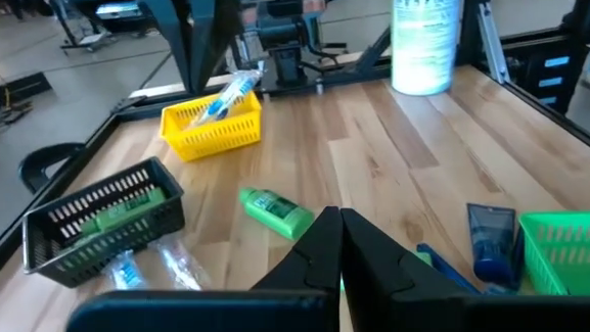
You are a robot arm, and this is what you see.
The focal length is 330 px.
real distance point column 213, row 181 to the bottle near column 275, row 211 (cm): 14.8
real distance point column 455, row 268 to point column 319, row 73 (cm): 48.7
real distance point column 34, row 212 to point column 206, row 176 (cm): 20.1
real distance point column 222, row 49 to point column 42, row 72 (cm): 510.5
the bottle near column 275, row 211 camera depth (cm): 36.5
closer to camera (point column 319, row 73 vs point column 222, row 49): point column 222, row 49
